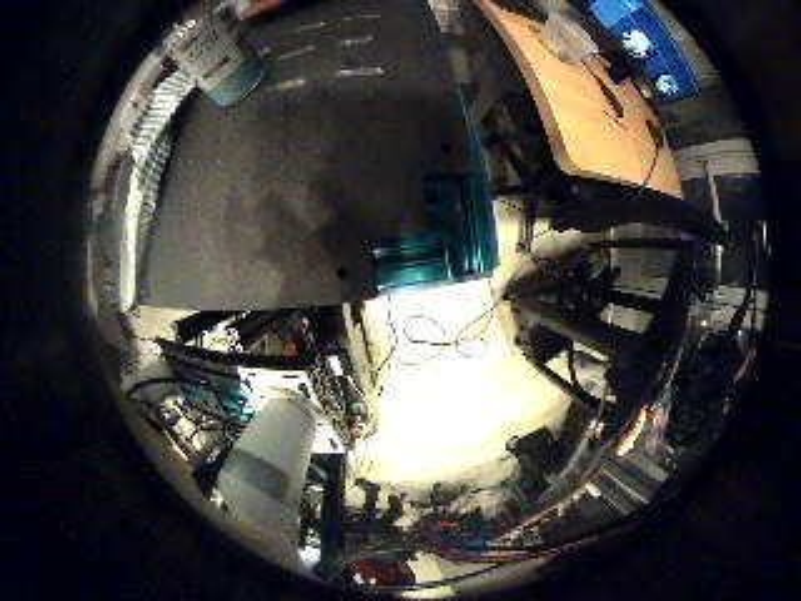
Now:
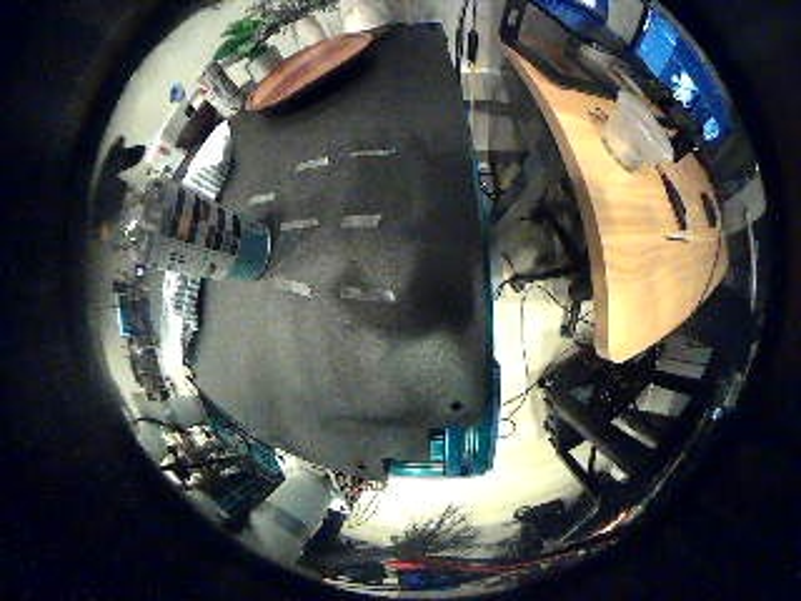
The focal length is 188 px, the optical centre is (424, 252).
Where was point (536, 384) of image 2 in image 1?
[501, 299]
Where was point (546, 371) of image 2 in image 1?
[509, 287]
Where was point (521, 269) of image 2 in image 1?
hidden
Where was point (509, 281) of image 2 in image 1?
hidden
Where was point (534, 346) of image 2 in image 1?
hidden
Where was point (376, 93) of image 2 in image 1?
out of view
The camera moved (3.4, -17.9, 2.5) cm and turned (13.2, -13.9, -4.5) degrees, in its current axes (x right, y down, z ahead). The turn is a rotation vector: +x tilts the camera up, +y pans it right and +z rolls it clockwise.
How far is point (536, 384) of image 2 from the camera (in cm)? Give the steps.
Same point in image 1: (501, 299)
Lens distortion: too large to triangulate
Depth by eye ~ 78.6 cm
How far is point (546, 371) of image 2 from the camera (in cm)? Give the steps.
Same point in image 1: (509, 287)
Lens distortion: too large to triangulate
Depth by eye ~ 79.5 cm
